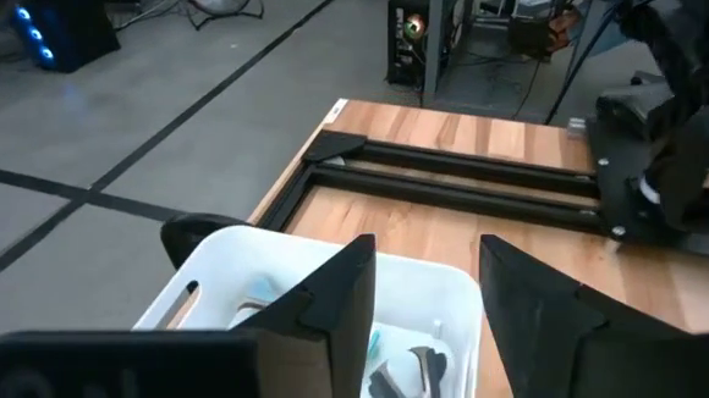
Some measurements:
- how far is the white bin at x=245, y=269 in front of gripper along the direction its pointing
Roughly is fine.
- ~161 mm.
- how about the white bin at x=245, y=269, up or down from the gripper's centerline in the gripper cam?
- Down.
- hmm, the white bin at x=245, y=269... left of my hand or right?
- Left.
